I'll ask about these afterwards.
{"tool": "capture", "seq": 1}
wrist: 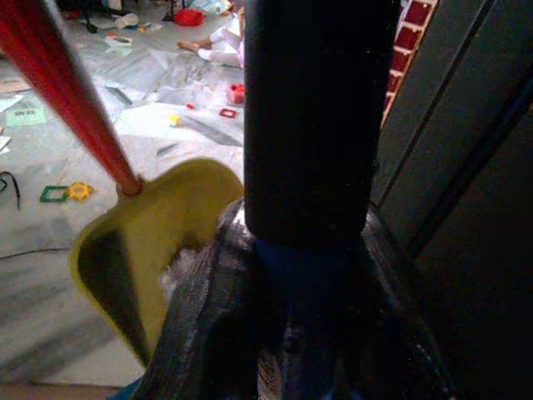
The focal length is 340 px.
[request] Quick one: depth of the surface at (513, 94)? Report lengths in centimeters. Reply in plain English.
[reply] Approximately 30.2 centimetres.
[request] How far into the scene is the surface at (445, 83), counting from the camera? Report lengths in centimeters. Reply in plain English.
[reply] 31.2 centimetres.
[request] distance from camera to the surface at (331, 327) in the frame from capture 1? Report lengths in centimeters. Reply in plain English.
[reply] Estimated at 7.1 centimetres.
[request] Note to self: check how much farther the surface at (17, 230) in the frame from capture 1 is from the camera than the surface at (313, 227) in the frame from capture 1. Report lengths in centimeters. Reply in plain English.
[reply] Looks like 87.8 centimetres.
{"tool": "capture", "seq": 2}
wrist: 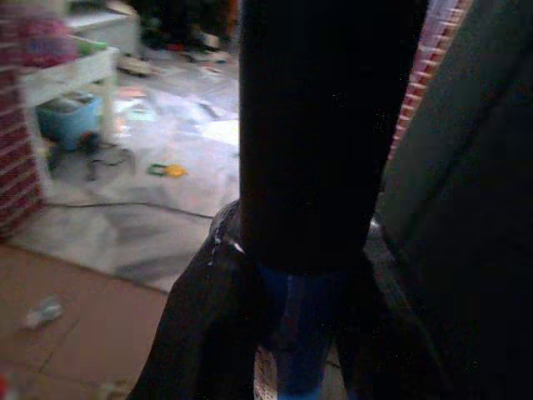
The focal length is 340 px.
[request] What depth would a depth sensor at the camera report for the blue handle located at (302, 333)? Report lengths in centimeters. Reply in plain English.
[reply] The depth is 7.4 centimetres.
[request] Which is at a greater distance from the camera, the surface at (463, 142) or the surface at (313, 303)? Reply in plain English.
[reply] The surface at (463, 142) lies farther out.
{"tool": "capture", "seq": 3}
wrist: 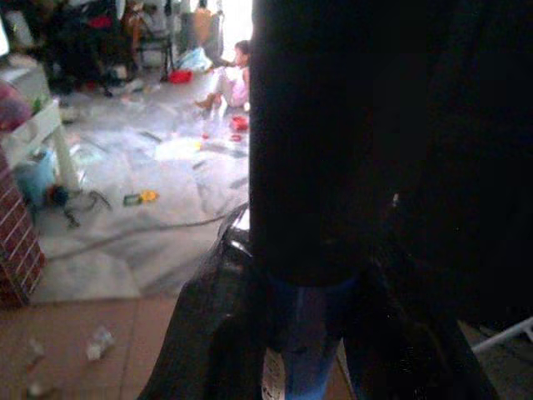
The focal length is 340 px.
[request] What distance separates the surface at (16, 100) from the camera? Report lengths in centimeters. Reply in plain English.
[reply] Around 103.3 centimetres.
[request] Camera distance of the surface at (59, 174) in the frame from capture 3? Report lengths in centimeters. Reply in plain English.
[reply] Somewhere near 141.3 centimetres.
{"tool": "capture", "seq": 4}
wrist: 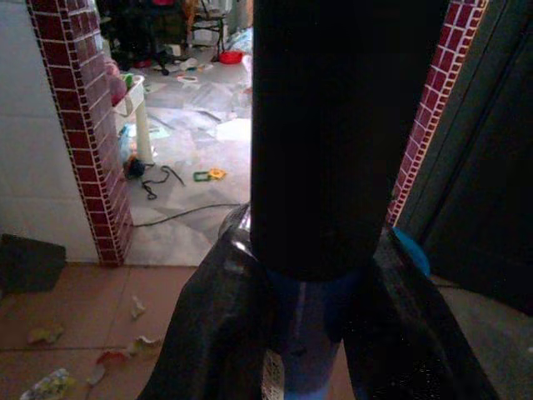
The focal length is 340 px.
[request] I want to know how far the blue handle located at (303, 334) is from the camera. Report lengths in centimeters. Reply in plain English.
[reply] It's 7.4 centimetres away.
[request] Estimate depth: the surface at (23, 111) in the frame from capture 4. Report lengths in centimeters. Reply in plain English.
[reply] About 77.5 centimetres.
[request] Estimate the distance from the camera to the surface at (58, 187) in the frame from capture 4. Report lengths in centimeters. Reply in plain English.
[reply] Approximately 89.7 centimetres.
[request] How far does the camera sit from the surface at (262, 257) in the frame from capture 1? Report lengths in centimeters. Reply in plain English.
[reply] The surface at (262, 257) in the frame from capture 1 sits about 6.7 centimetres away.
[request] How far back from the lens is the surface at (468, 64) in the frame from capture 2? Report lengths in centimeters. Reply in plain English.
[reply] Estimated at 52.7 centimetres.
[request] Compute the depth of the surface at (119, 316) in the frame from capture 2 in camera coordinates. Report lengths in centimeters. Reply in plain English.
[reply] Approximately 83.9 centimetres.
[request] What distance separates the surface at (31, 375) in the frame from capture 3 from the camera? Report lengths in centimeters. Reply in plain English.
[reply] Depth: 81.9 centimetres.
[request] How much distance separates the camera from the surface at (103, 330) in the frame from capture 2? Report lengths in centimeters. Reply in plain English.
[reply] 80.8 centimetres from the camera.
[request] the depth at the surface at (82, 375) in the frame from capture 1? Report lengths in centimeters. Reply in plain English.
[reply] Its depth is about 70.5 centimetres.
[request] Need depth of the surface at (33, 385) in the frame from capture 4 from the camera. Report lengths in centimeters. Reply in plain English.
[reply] It's roughly 77.9 centimetres from the lens.
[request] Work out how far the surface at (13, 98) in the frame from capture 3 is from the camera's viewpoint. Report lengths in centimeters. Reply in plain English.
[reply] About 102.3 centimetres.
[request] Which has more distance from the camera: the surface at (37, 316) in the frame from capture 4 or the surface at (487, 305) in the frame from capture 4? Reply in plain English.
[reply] I'd go with the surface at (487, 305) in the frame from capture 4.
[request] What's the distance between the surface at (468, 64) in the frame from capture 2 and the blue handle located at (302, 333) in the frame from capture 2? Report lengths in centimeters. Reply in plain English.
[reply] It's about 59.2 centimetres.
